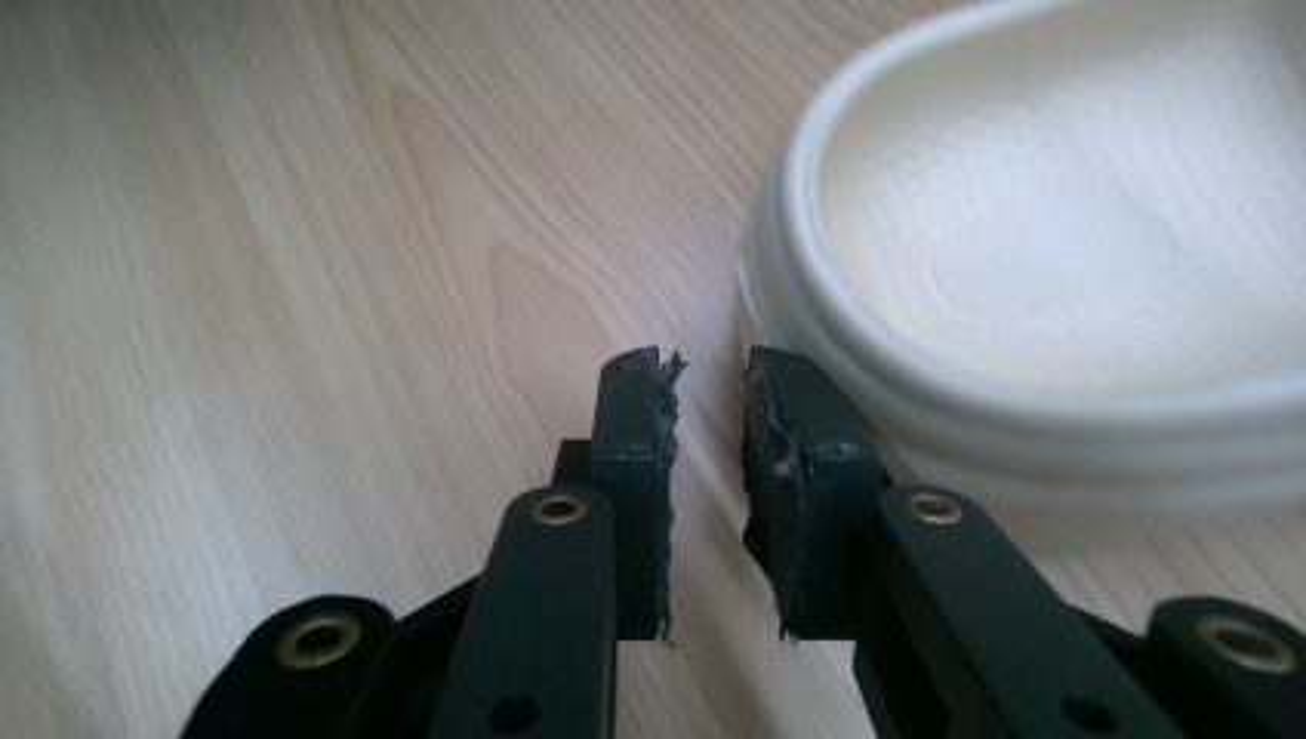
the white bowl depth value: 0.15 m.
